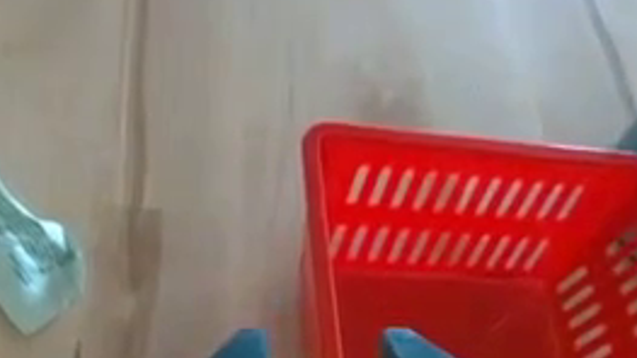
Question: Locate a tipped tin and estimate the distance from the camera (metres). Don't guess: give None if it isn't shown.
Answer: None

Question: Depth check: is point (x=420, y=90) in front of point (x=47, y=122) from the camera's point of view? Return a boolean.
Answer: False

